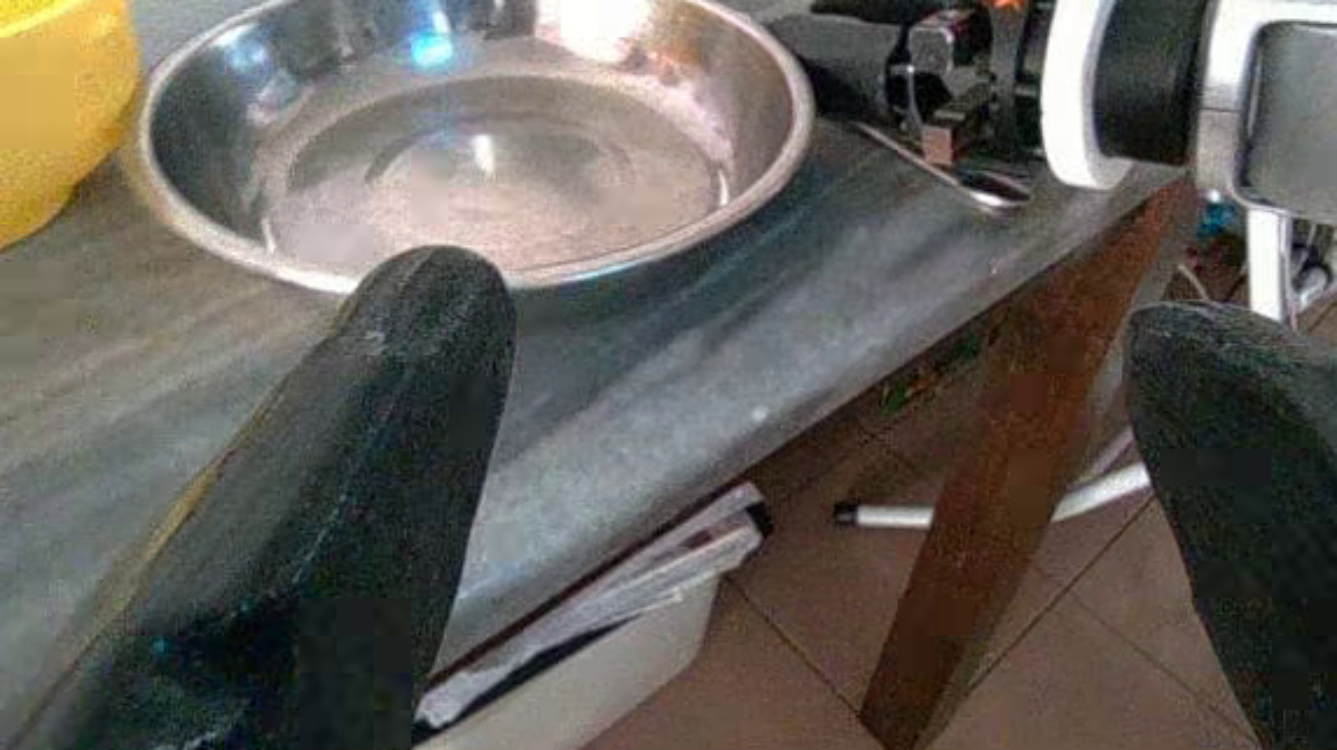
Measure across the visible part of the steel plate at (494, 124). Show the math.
Actual size ≈ 15.4 cm
Edges: (136, 133), (811, 117)
Size in the image = √((811 - 136)² + (133 - 117)²) = 675 px
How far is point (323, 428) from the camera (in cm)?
6.7
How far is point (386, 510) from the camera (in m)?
0.068
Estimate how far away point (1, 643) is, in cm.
14.8
